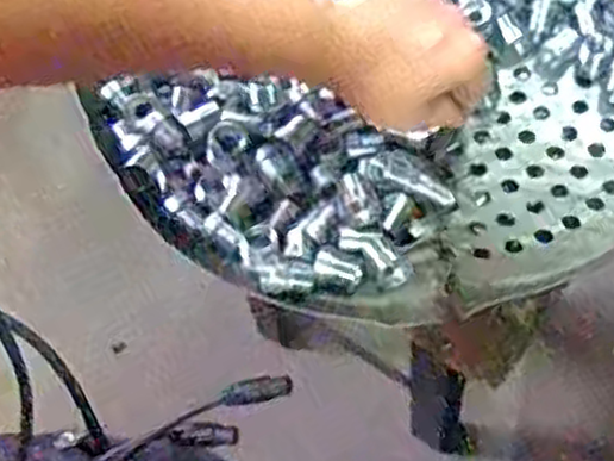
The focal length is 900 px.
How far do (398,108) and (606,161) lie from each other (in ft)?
0.47

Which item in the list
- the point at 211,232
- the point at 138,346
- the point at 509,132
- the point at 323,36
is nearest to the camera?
the point at 323,36

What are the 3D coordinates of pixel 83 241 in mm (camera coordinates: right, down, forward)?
(-266, 12, 1124)

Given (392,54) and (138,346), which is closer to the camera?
(392,54)

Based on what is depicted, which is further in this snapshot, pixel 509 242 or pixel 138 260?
pixel 138 260

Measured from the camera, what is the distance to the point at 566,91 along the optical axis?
0.55 metres

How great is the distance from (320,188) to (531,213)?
120mm

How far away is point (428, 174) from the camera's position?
501 mm

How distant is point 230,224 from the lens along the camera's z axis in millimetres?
484

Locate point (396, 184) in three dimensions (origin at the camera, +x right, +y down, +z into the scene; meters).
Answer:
(0.049, -0.025, 0.486)

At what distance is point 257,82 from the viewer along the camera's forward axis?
1.703 ft

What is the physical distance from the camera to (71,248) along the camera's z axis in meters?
1.12

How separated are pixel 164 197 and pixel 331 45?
0.426 ft

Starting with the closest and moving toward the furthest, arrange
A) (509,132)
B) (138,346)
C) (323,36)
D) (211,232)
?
(323,36) < (211,232) < (509,132) < (138,346)

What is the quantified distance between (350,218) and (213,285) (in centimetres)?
63.5

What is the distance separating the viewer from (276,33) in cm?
43.0

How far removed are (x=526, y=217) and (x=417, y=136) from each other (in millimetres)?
80

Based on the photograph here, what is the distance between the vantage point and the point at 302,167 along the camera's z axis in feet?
1.62

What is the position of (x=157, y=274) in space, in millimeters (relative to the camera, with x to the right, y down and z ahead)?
(-177, 52, 1107)

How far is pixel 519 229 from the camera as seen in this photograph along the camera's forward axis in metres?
0.49

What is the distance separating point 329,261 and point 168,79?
0.15 metres

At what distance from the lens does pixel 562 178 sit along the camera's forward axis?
1.691 feet

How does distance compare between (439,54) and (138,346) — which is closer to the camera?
(439,54)
